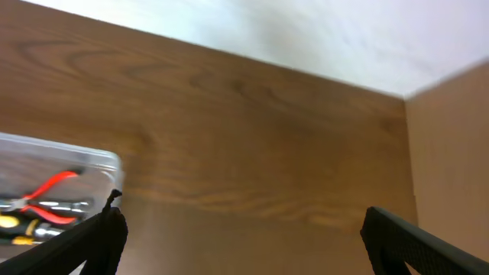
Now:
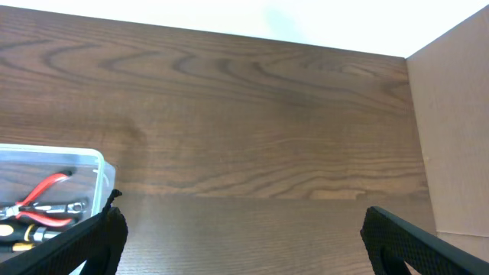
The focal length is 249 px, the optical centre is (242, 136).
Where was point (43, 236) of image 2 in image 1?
[46, 232]
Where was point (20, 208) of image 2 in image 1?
[27, 202]
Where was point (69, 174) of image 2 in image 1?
[78, 173]
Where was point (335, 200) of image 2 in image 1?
[330, 226]
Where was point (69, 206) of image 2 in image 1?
[75, 205]
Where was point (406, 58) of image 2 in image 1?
[405, 100]
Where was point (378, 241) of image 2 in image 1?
on the gripper
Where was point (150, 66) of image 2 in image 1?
[168, 79]
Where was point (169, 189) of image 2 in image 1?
[173, 198]
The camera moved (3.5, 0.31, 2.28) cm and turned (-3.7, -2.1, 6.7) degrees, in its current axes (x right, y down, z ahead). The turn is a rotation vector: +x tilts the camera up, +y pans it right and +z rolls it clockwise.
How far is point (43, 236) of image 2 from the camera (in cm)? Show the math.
Match in image 1: (46, 232)
Lens distortion: small
Without the rotation = (46, 232) rotated by (3.7, 2.1, -6.7) degrees = (76, 232)
Shift in x = 76 - 43 = 33 px
Pixels from centre = 76 - 242 = -166 px
Depth = (focal length * move right - pixels from centre * move ahead) / shift = (249 * 3.5 - (-166) * 2.28) / 33 = (871.5 - (-378.48)) / 33 = 1249.98 / 33 = 37.9 cm
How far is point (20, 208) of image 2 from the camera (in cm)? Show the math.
Match in image 1: (27, 202)
Lens distortion: small
Without the rotation = (27, 202) rotated by (3.7, 2.1, -6.7) degrees = (54, 206)
Shift in x = 54 - 20 = 34 px
Pixels from centre = 54 - 242 = -188 px
Depth = (focal length * move right - pixels from centre * move ahead) / shift = (249 * 3.5 - (-188) * 2.28) / 34 = (871.5 - (-428.64)) / 34 = 1300.14 / 34 = 38.2 cm
